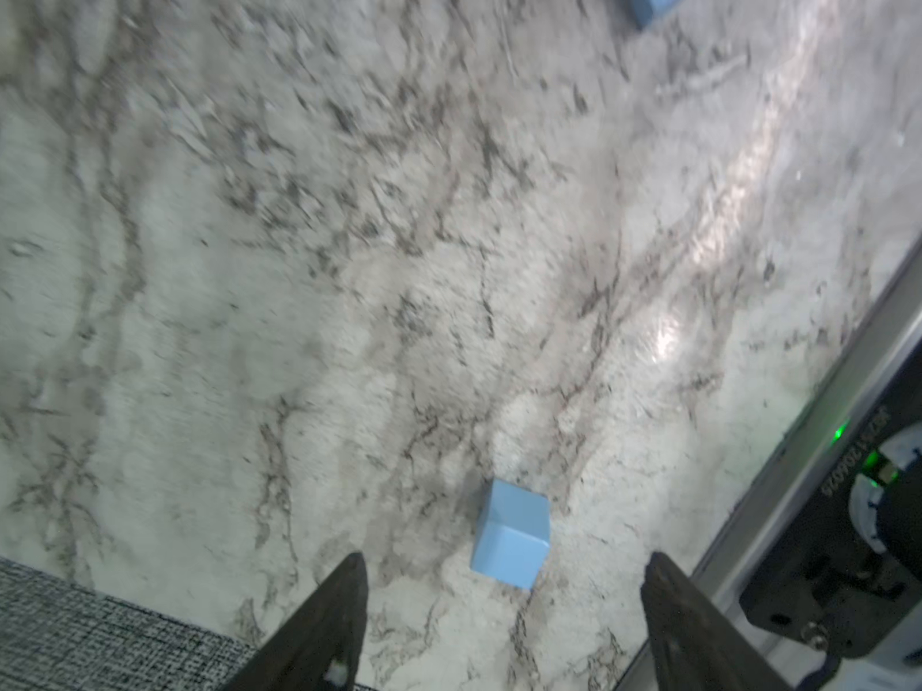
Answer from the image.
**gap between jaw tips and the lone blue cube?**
8.5 cm

